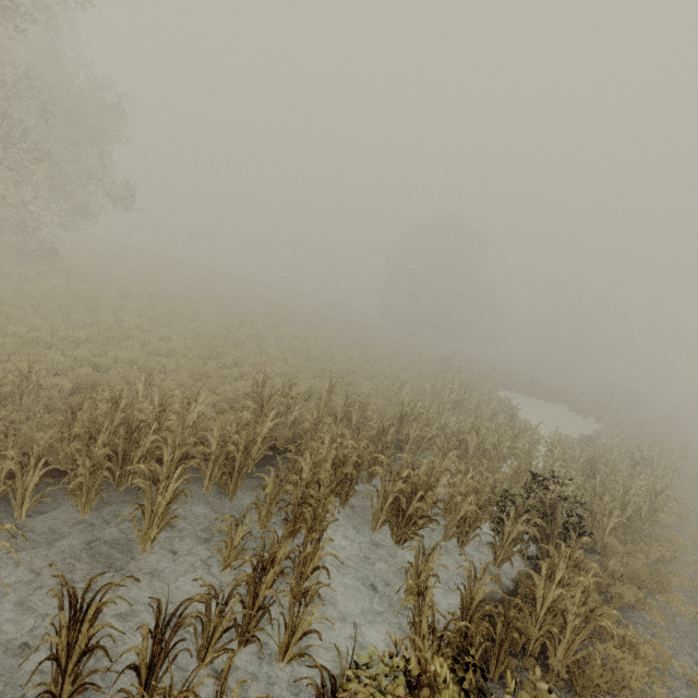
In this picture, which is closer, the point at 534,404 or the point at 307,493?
the point at 307,493

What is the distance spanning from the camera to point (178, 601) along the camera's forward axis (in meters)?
5.06

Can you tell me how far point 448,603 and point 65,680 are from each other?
19.1 feet

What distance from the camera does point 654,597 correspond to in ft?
27.5

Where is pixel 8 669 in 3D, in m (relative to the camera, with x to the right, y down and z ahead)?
(-3.72, 3.49, 3.81)

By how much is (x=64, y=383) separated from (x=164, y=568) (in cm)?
581

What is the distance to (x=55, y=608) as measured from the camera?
14.7 ft

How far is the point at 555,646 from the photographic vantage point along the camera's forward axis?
556 cm

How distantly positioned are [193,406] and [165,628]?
4.37 meters

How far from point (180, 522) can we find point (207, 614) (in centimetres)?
259

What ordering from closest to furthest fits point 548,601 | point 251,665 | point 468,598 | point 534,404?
point 251,665, point 548,601, point 468,598, point 534,404

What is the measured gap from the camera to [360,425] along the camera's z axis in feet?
36.8

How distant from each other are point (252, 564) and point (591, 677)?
214 inches

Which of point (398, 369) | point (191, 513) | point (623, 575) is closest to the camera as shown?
point (191, 513)

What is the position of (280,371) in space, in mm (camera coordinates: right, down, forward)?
(-3064, 1005, 15688)

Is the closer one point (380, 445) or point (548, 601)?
point (548, 601)

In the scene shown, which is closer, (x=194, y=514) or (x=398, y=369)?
(x=194, y=514)

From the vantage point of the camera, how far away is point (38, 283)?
15.6 meters

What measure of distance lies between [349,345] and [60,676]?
2572cm

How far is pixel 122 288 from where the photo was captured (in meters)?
21.4
